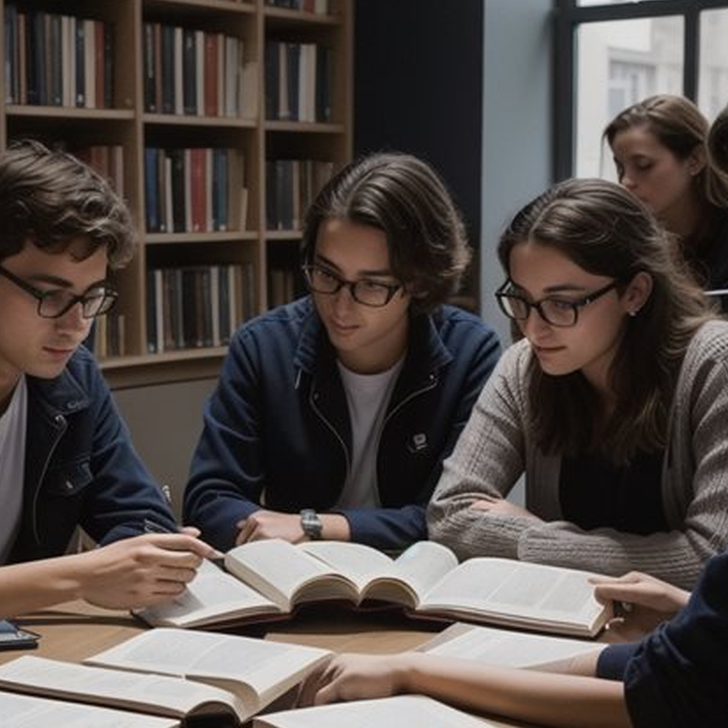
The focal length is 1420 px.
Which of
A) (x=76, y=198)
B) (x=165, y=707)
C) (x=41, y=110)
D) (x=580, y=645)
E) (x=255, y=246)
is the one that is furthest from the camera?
(x=255, y=246)

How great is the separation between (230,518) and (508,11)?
3.03 m

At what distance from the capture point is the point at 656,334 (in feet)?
7.25

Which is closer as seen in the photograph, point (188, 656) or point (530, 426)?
point (188, 656)

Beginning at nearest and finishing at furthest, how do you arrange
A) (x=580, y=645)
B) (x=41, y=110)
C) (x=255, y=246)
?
(x=580, y=645) < (x=41, y=110) < (x=255, y=246)

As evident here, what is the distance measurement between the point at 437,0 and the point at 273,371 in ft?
8.66

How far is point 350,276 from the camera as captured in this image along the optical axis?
2.46 m

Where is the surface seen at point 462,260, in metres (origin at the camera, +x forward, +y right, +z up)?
(2.55, 0.17, 0.18)

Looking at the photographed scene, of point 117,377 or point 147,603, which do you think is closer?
point 147,603

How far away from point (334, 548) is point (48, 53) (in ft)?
8.19

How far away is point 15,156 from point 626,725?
1199 mm

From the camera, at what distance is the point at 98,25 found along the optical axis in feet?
13.9

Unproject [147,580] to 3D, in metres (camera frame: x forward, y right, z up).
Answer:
(1.84, -0.29, -0.29)

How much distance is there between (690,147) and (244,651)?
2.70 meters

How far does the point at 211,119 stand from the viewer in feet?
14.9

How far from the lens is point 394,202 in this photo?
2.46 meters

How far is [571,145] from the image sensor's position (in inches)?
204

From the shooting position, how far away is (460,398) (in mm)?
2611

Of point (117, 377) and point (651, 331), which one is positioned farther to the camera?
point (117, 377)

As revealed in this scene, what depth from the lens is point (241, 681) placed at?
1495mm

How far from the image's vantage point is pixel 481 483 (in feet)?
7.49

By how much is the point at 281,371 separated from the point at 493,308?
2467mm

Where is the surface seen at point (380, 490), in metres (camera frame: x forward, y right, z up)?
(2.58, 0.03, -0.23)
